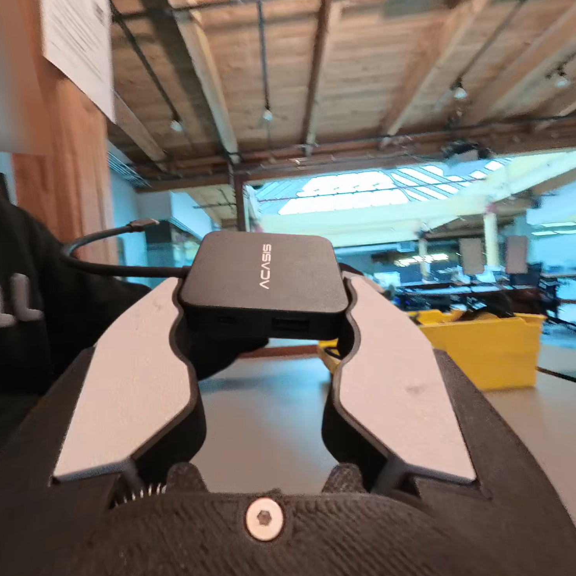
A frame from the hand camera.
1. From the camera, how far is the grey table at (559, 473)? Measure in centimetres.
27.0
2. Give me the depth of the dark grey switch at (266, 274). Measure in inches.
4.9
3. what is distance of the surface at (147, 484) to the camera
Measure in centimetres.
6.3
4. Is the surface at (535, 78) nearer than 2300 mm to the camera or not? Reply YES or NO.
NO
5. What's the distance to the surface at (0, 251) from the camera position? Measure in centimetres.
33.0
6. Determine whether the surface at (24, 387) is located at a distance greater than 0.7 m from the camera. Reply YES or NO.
NO
